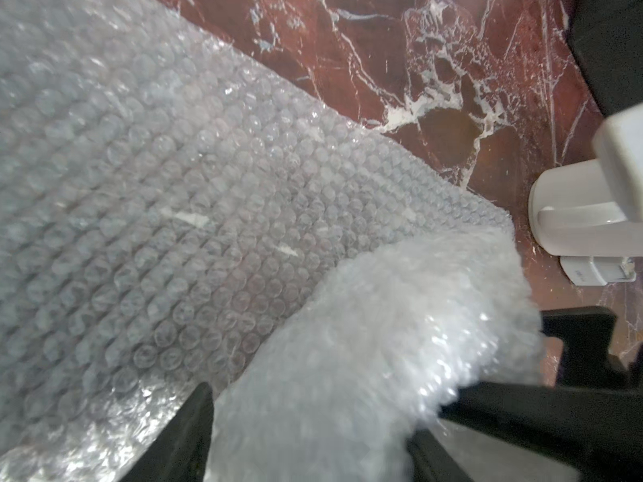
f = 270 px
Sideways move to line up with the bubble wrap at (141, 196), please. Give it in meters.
0.07 m to the left
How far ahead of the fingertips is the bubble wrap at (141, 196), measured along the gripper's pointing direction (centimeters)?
approximately 5 cm
